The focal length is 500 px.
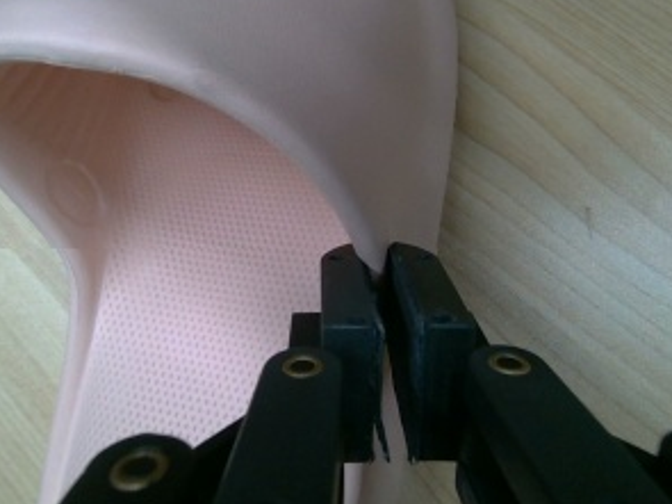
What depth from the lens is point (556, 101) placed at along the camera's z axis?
0.527ft

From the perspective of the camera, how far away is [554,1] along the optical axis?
16.7 centimetres

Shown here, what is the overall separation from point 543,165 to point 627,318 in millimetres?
53

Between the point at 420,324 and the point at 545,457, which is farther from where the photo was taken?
the point at 420,324

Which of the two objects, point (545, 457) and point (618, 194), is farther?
point (618, 194)

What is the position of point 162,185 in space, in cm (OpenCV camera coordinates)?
(-5.6, -2.1, 15.8)

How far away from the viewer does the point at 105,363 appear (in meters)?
0.148

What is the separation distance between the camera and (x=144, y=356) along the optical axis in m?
0.147

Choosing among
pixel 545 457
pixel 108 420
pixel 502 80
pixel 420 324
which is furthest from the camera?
pixel 502 80

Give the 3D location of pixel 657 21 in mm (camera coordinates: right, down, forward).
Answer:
(106, -76, 162)

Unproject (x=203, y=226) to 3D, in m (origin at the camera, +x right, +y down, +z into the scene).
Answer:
(-0.041, -0.008, 0.154)

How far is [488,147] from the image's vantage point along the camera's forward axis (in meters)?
0.160

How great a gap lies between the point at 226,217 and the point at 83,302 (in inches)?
2.03

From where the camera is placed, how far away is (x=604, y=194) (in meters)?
0.154

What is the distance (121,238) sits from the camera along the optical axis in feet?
0.523

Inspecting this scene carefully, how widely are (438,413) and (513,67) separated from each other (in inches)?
5.16

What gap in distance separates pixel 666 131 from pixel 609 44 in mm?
34

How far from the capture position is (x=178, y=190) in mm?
158

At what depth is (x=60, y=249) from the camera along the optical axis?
0.151 m

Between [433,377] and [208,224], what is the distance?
0.330ft

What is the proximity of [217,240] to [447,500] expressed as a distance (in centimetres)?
9.8

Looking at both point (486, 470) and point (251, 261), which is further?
point (251, 261)

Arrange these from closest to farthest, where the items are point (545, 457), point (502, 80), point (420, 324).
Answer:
point (545, 457), point (420, 324), point (502, 80)
